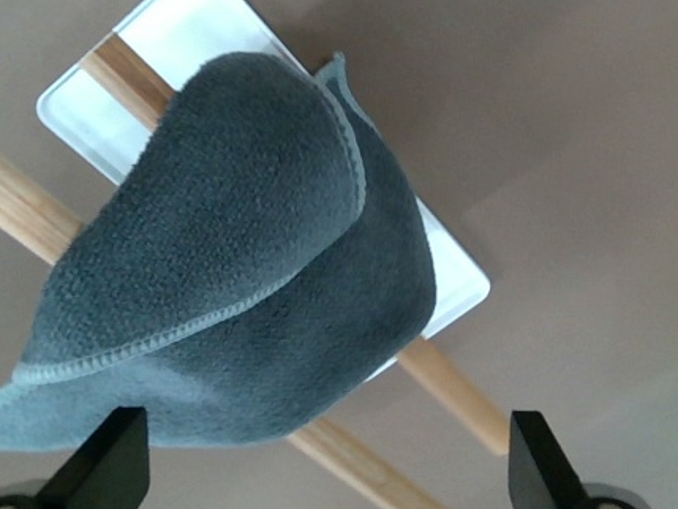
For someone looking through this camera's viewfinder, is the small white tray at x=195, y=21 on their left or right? Left.
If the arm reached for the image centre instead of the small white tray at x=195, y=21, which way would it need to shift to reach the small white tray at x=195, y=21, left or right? Left.
